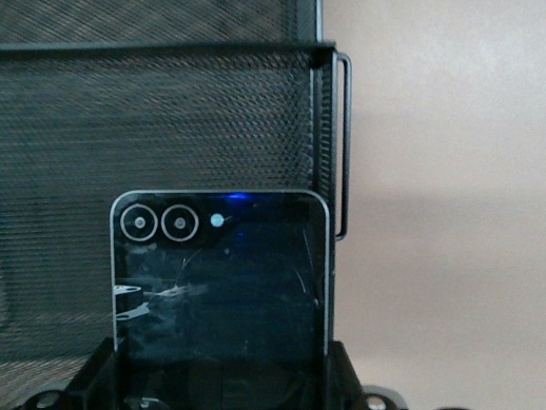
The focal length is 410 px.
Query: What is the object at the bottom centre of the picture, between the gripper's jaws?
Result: A black smartphone
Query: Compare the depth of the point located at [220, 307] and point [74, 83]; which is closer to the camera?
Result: the point located at [220, 307]
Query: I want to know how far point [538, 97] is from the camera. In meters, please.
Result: 0.34 m
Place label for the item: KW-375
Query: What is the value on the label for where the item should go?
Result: The label says KW-375.
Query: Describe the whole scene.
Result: A dark phone stands upright with its back to the camera, showing scratches and shiny marks. Behind it is a black metal mesh rack or organizer, and a plain pale surface fills the right side. Dark gripper parts are visible along the bottom edge.
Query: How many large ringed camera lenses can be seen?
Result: There are two large ringed camera lenses.
